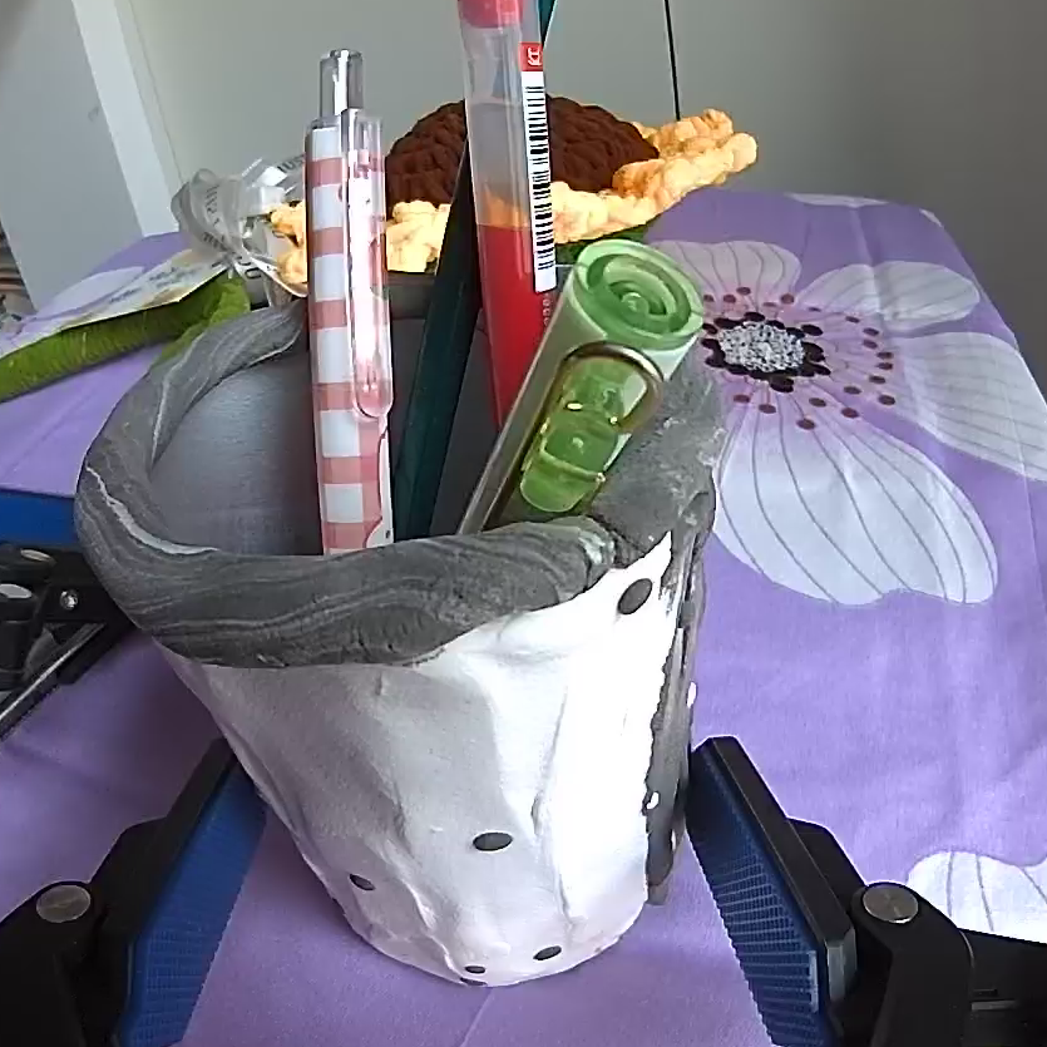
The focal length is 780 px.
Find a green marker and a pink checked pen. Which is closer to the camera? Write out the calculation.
Green marker: at (597, 394), depth: about 5.6 cm
Pink checked pen: at (346, 319), depth: about 9.6 cm
Comparison: 5.6 < 9.6
Answer: green marker
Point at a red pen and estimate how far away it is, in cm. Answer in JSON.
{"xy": [512, 143], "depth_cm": 8.0}
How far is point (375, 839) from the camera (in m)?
0.085
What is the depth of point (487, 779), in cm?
7.5
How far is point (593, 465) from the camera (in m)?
0.061
